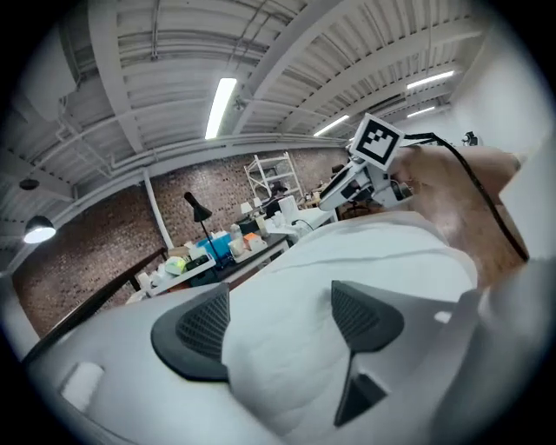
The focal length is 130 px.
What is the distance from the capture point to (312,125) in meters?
3.98

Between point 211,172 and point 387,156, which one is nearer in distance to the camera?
point 387,156

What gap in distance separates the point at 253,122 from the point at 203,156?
1.46 metres

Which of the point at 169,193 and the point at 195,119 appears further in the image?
the point at 169,193

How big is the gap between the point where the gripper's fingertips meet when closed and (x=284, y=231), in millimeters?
882

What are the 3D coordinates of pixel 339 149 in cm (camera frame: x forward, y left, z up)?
(585.2, -289.0, 350.0)

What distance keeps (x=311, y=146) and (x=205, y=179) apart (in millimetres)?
3952

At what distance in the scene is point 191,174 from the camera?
2407 mm

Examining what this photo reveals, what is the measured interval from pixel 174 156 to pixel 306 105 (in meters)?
3.25

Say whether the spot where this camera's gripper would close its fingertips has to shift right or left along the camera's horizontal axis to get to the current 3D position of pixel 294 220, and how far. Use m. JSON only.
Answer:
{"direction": "right", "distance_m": 0.090}

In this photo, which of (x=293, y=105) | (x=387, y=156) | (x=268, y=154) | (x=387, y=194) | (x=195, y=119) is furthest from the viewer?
(x=268, y=154)

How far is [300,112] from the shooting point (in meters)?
2.78

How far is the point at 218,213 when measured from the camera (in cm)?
270.2

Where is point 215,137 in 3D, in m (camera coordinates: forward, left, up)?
(2.226, 1.318, 1.641)

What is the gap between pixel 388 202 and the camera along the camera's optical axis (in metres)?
0.20

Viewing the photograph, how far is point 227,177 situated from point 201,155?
2.557 feet

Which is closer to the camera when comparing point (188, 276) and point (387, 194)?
point (387, 194)

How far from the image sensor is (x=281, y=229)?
1.08 m

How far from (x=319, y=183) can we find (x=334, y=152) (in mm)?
2282

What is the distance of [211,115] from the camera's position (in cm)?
134.2

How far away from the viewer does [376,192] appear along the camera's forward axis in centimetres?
19.8

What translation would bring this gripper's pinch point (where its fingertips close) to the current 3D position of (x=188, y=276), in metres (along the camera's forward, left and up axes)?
(0.437, 0.477, -0.235)

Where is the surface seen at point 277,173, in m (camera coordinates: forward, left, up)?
(3.661, 0.117, 1.329)

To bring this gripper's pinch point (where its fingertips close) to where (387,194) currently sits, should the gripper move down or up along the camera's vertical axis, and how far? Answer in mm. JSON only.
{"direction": "up", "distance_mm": 98}

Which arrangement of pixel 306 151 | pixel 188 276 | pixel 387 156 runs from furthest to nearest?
pixel 306 151 → pixel 188 276 → pixel 387 156

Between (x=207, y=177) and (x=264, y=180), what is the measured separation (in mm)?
1285

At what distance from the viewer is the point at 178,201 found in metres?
2.24
